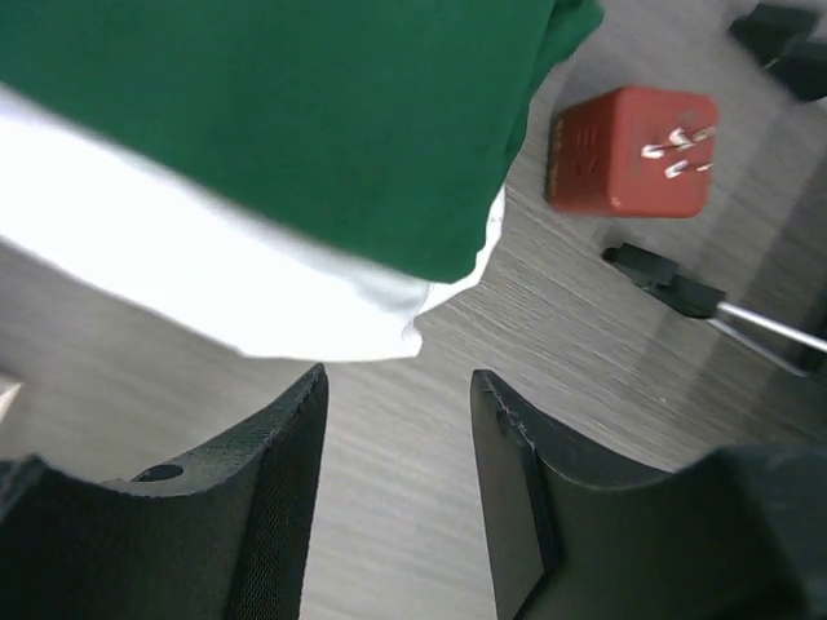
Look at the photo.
the green cloth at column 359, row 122 lateral position vs fingertips: left: 1.8 centimetres
end effector to the green cloth axial: 10.8 centimetres
